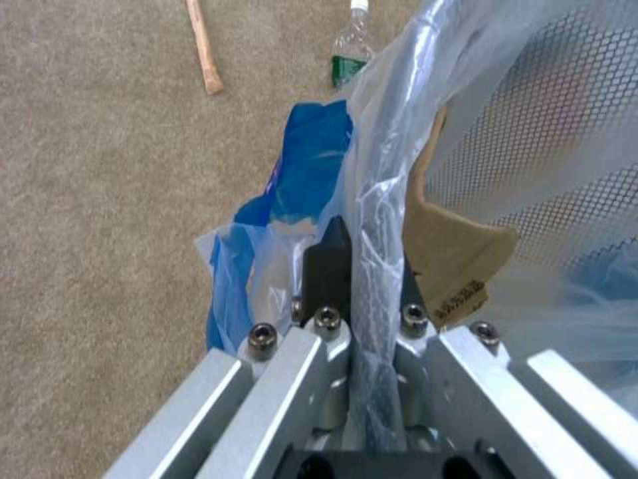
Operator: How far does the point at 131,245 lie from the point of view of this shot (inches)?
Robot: About 15.1 inches.
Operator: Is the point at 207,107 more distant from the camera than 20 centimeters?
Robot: Yes.
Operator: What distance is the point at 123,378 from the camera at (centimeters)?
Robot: 33.8 centimeters from the camera.
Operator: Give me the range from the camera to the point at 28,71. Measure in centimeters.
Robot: 42.8 centimeters from the camera.
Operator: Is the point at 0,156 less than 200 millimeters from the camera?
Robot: No.
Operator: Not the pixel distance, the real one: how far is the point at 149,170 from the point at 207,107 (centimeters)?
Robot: They're about 11.0 centimeters apart.
